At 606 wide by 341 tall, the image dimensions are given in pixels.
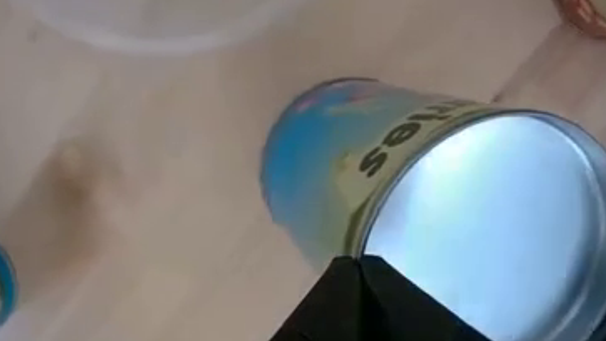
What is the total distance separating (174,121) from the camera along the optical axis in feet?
0.81

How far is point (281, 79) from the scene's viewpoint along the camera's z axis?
0.24 metres

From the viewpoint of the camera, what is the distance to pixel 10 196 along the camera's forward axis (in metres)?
0.26

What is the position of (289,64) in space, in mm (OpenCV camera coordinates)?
(-6, -47, 241)

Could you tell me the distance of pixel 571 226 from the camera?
135 millimetres

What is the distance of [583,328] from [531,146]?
0.05 metres

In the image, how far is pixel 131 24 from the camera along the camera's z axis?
9.18 inches

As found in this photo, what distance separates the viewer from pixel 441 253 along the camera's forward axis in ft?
0.44

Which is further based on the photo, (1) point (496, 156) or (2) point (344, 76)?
(2) point (344, 76)

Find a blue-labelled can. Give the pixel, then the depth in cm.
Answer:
(449, 211), 13.2 cm

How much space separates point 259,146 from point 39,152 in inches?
4.06

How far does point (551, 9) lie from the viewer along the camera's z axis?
234 millimetres

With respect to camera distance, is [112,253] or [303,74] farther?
[112,253]

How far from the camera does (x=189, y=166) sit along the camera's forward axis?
253 mm

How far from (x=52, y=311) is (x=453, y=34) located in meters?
0.24

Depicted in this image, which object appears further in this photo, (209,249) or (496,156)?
(209,249)

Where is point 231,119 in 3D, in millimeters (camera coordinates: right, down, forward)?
(-33, -23, 247)

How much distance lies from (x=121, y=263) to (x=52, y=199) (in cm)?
4.4
